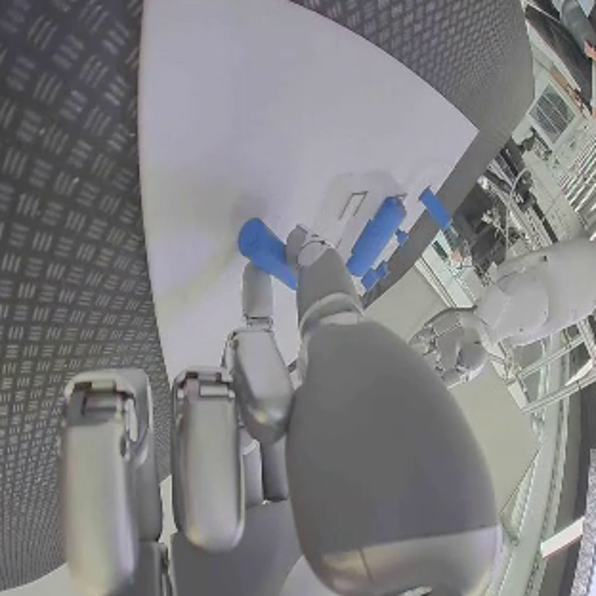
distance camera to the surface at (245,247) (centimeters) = 12
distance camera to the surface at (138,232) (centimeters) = 9
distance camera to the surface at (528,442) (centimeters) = 101
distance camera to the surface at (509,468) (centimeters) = 95
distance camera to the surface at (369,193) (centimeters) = 16
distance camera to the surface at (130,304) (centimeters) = 11
